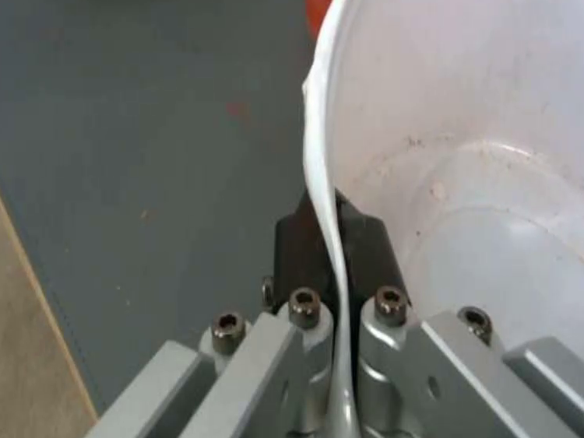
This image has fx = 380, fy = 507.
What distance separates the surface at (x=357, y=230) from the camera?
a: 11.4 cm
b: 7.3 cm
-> a
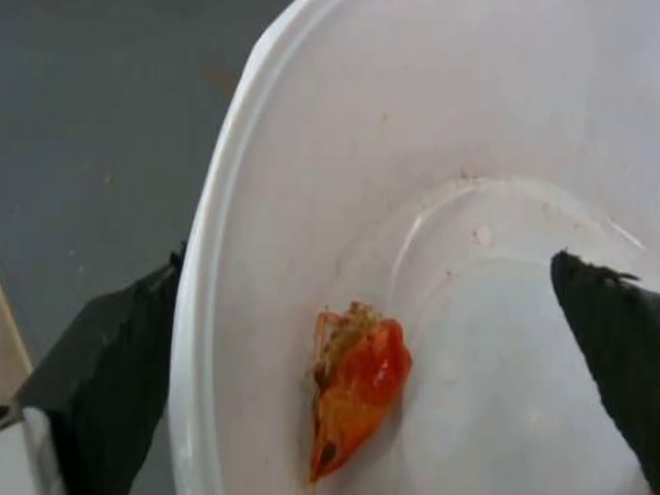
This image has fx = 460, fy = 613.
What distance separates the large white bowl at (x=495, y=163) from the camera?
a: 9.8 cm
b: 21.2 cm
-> b
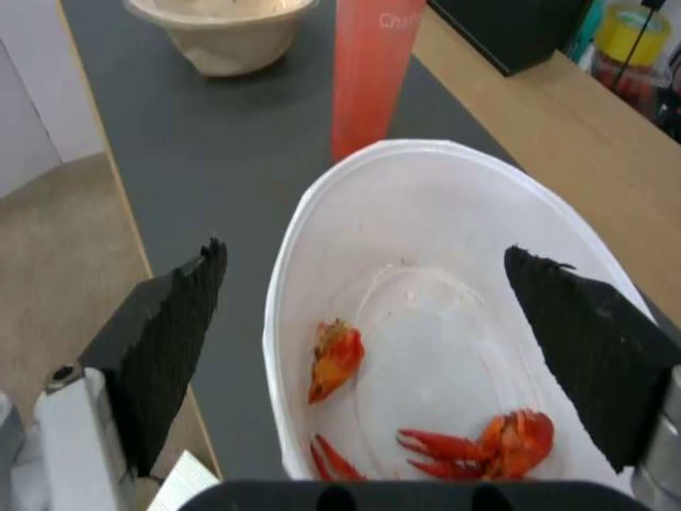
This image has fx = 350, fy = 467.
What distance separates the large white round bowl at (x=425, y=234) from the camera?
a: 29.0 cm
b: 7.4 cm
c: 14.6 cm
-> a
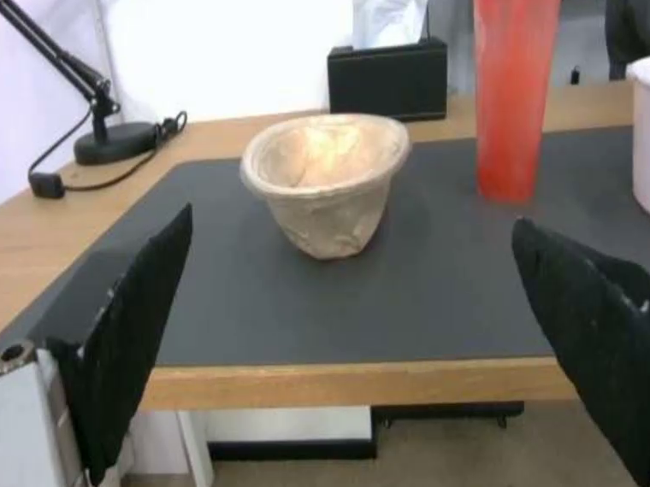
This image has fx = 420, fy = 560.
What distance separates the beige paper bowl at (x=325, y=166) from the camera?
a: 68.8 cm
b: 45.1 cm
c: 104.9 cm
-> b
